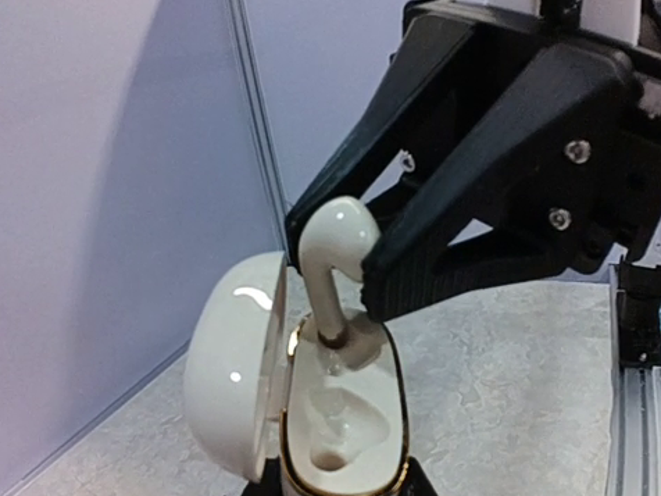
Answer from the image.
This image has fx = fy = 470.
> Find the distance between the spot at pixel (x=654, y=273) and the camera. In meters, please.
0.542 m
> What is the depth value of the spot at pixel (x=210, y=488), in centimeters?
52.4 cm
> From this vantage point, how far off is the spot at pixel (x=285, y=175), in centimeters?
109.5 cm
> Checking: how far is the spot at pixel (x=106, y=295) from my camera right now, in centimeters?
72.5 cm
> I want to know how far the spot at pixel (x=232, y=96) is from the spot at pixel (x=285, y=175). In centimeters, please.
22.5 cm
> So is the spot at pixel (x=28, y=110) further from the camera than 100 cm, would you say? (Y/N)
N
